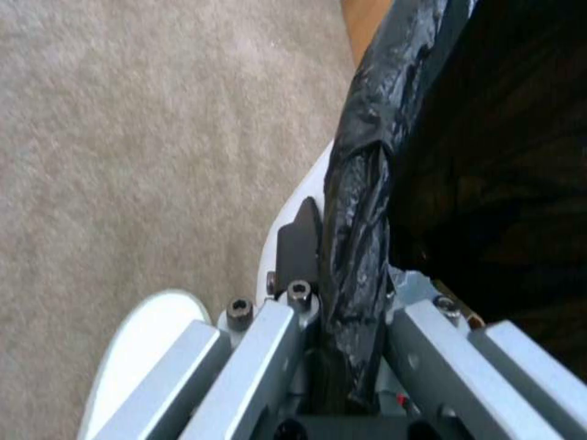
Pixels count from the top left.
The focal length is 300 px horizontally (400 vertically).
The z-distance from the camera to pixel column 269, row 57 is 62.9 cm.
From the lens, pixel column 288, row 87 is about 63.4 cm away.
Looking at pixel column 67, row 87 and pixel column 309, row 49, what sits nearer the lens is pixel column 67, row 87.
A straight line from pixel column 241, row 373 to pixel column 269, row 57 would be 63.0 cm long.
From where the picture was taken, pixel column 244, row 320 is about 9.3 cm away.
In camera coordinates, pixel column 241, row 373 has a depth of 6.8 cm.
From the lens, pixel column 97, row 404 is about 29.9 cm away.
